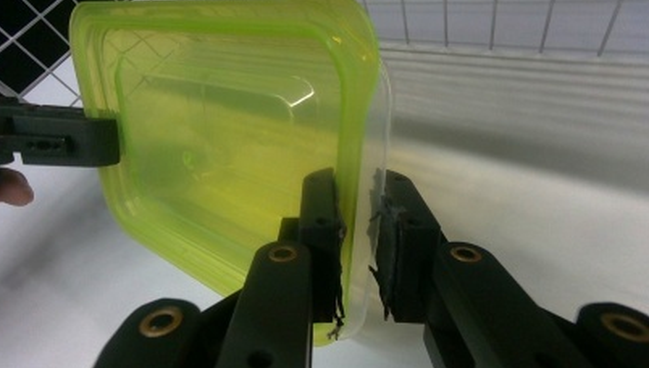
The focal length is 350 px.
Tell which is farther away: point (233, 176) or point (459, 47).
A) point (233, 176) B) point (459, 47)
B
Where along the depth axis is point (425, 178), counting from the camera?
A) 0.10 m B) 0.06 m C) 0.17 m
C
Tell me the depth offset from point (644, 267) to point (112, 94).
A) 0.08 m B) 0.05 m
B
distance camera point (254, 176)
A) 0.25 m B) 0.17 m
B
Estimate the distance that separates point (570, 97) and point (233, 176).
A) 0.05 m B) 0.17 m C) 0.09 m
B
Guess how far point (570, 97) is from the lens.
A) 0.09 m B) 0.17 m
B
